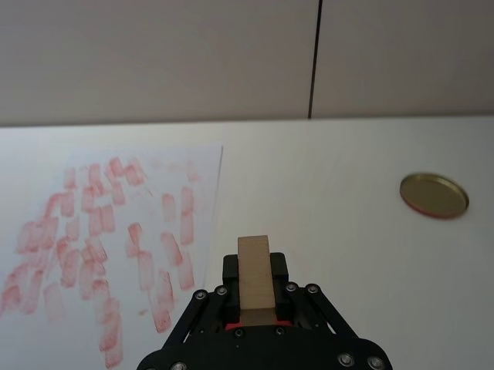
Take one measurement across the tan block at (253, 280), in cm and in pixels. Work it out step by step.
Real span ≈ 1.7 cm
Opposite edges: (239, 281), (272, 279)
Apparent span = √((272 - 239)² + (281 - 279)²) = 33 px
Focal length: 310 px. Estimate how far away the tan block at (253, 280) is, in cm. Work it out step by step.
Distance = focal length × real span / apparent span = 310 × 1.7 / 33 = 16.0 cm
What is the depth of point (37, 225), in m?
0.322
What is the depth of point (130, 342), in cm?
24.2
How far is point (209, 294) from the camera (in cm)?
14.5
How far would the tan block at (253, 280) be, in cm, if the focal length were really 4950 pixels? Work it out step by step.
Distance = focal length × real span / apparent span = 4950 × 1.7 / 33 = 255.0 cm
